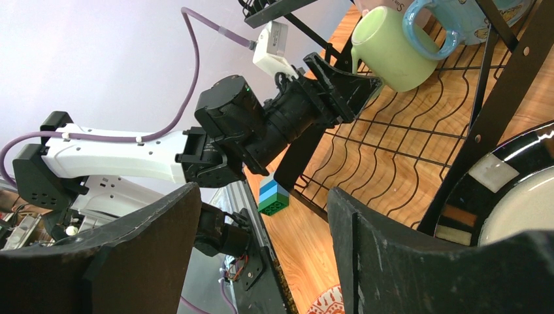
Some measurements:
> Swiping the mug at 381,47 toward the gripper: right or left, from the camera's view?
left
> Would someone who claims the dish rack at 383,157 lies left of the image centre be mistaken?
yes
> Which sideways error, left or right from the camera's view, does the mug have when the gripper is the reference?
right
